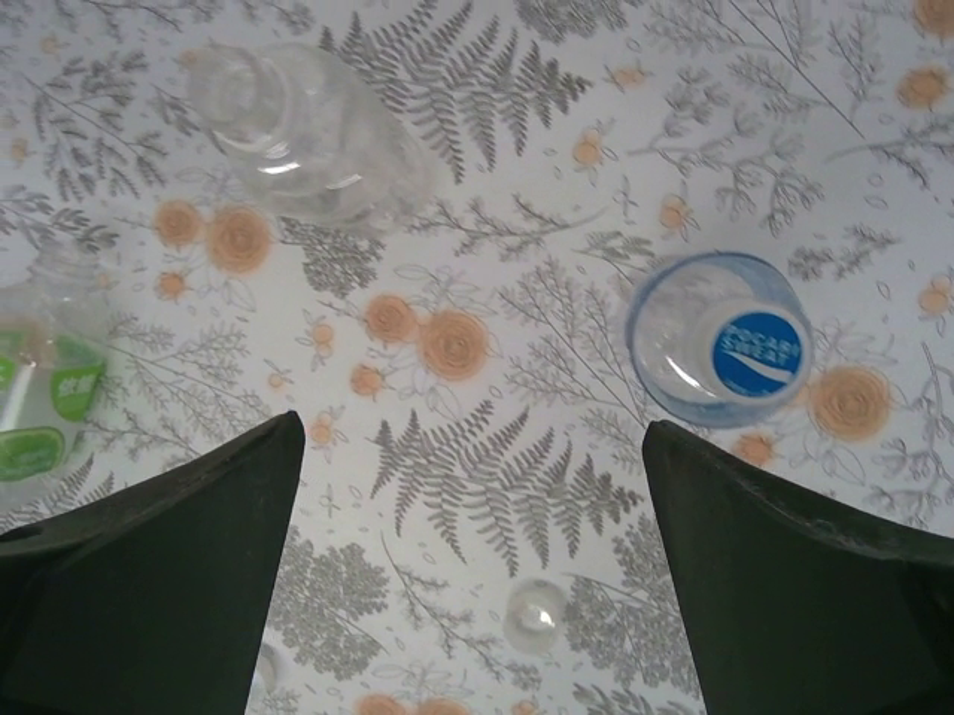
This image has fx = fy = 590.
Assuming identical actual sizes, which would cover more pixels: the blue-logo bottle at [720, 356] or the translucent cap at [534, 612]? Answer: The blue-logo bottle.
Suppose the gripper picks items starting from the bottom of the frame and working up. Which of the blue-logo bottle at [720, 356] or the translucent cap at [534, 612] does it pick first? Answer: The translucent cap.
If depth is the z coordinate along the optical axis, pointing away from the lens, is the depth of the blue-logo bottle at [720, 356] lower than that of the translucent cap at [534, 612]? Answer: Yes.
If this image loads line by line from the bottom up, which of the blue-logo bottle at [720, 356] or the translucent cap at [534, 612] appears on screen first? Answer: The translucent cap.
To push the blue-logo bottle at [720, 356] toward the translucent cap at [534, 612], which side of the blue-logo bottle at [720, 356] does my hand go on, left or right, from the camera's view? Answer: Right.
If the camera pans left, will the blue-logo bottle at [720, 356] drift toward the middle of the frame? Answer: No.
